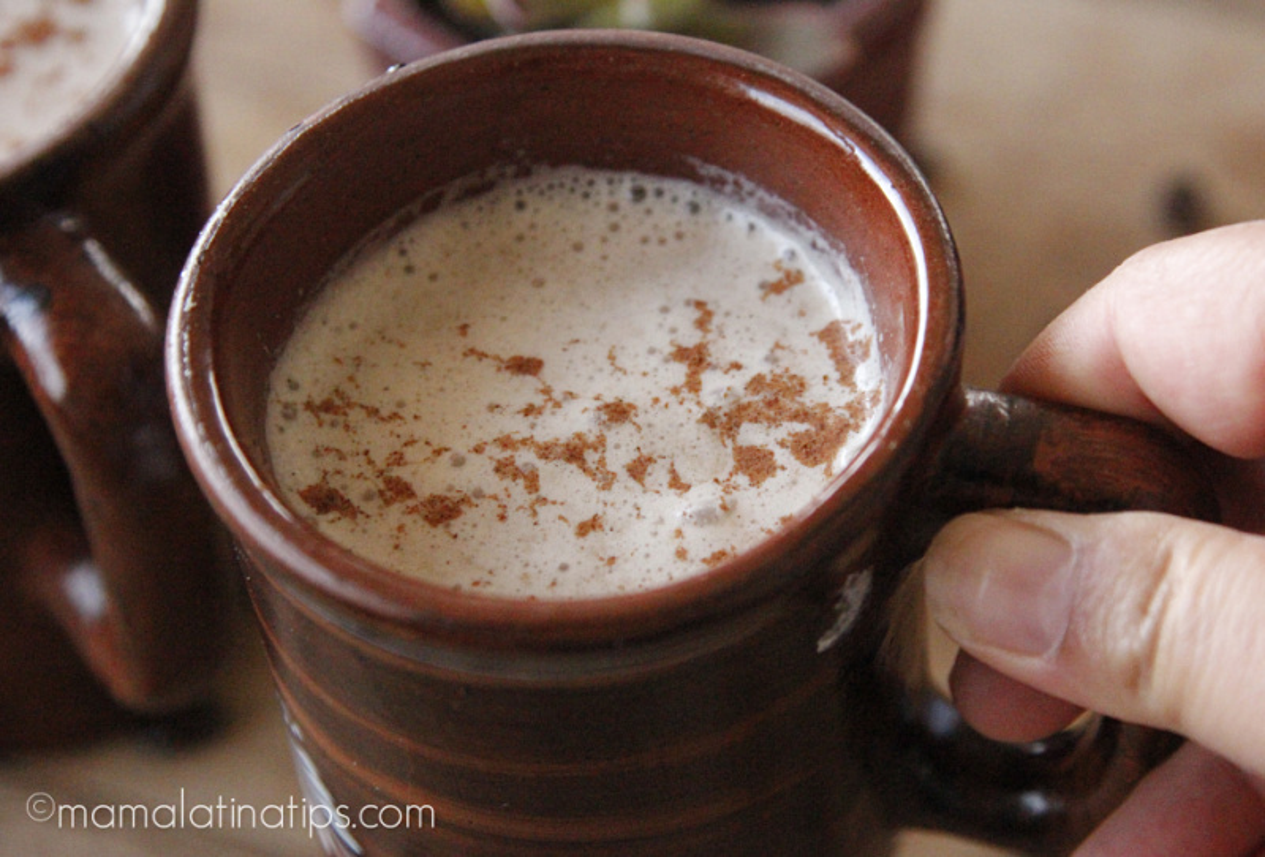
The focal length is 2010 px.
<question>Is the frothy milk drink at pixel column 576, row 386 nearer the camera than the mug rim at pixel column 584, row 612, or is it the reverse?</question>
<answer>The mug rim.</answer>
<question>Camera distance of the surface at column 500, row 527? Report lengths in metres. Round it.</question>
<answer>0.23 m.</answer>
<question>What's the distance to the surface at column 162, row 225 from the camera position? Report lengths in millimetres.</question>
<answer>281 mm.</answer>
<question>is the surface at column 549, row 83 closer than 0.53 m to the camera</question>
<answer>Yep.</answer>
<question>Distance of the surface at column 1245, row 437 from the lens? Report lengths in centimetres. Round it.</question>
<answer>24 cm.</answer>
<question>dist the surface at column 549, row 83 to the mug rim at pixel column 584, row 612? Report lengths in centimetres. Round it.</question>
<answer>8 cm.</answer>
